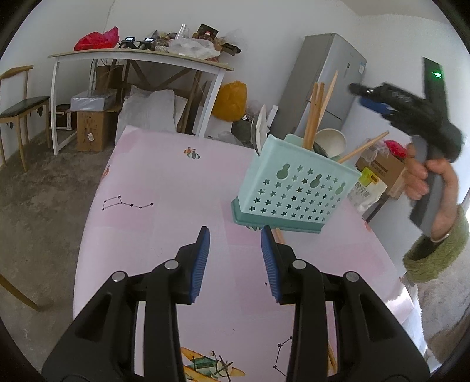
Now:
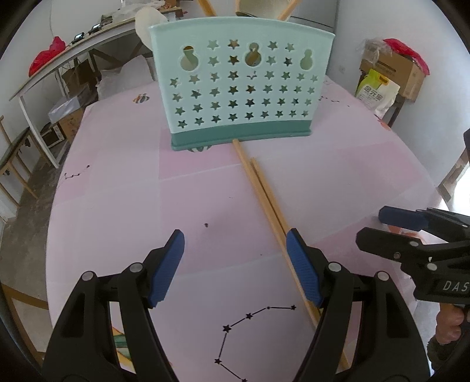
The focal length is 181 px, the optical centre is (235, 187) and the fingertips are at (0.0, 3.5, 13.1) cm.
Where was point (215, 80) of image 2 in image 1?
[288, 189]
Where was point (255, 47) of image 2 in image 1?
[319, 177]
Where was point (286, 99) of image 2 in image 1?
[317, 210]
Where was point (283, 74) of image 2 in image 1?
[324, 195]
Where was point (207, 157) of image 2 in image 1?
[260, 236]
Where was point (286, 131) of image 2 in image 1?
[307, 228]
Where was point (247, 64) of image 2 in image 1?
[310, 185]
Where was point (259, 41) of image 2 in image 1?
[323, 174]
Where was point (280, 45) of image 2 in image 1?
[331, 178]
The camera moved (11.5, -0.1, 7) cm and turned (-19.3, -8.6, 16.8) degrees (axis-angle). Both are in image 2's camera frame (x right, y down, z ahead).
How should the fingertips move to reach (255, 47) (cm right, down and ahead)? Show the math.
Match in image 1: (319, 177)
Lens distortion: too large to triangulate
Estimated depth ≈ 12.6 cm
Right of the camera ≈ 1.7 cm
Down from the camera ≈ -12.6 cm
Offset = (right, down, depth) − fingertips = (1.7, -12.6, 12.6) − (0.0, 3.5, 13.1) = (1.7, -16.1, -0.5) cm
Is that point where the fingertips would close? no
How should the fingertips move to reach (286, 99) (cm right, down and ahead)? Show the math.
Match in image 1: (317, 210)
Lens distortion: too large to triangulate
Estimated depth ≈ 18.0 cm
Right of the camera ≈ 5.7 cm
Down from the camera ≈ -9.8 cm
Offset = (right, down, depth) − fingertips = (5.7, -9.8, 18.0) − (0.0, 3.5, 13.1) = (5.7, -13.3, 4.9) cm
Is that point where the fingertips would close? no
